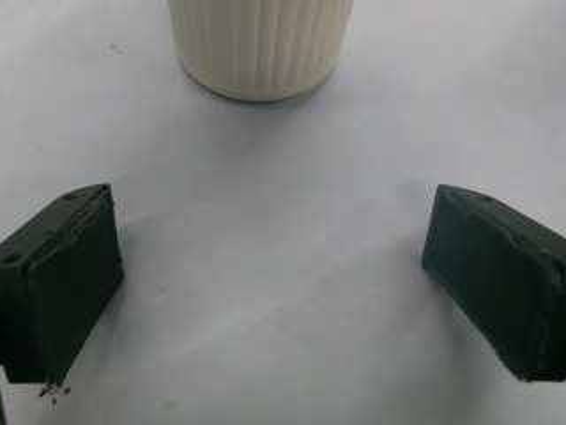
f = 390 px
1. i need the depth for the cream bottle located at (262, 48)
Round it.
0.10 metres from the camera.
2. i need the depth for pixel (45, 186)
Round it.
0.11 metres from the camera.
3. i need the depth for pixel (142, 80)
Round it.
0.12 metres from the camera.
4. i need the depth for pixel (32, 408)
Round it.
0.08 metres from the camera.
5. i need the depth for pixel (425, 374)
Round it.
0.10 metres from the camera.
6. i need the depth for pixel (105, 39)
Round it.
0.13 metres from the camera.
